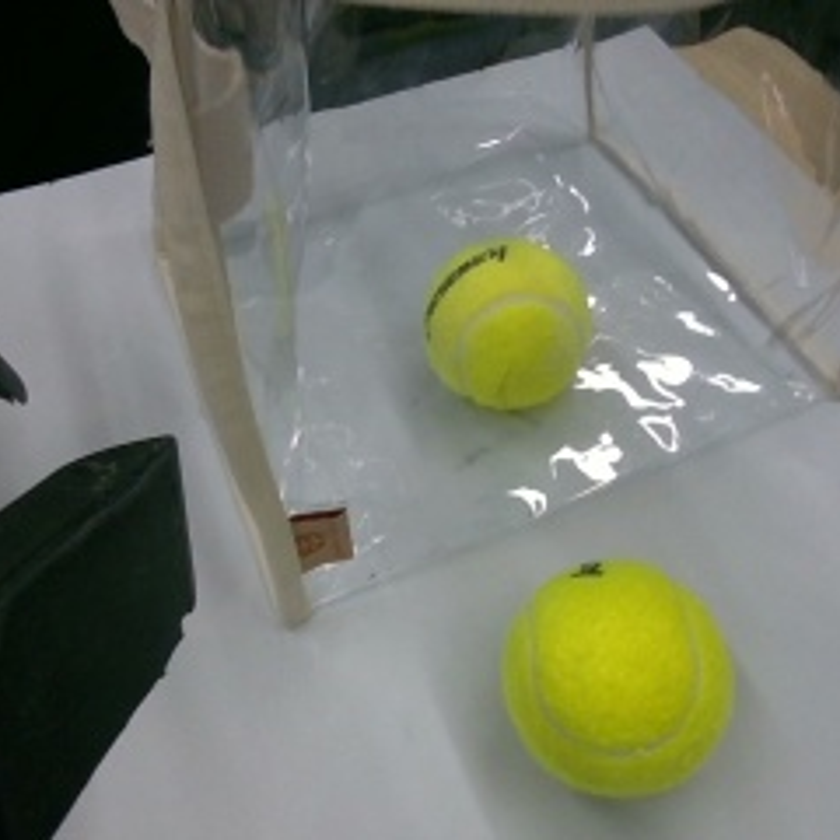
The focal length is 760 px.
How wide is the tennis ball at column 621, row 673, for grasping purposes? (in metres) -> Just about 0.062 metres.
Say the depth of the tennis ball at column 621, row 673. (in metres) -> The camera is 0.195 metres from the tennis ball at column 621, row 673.
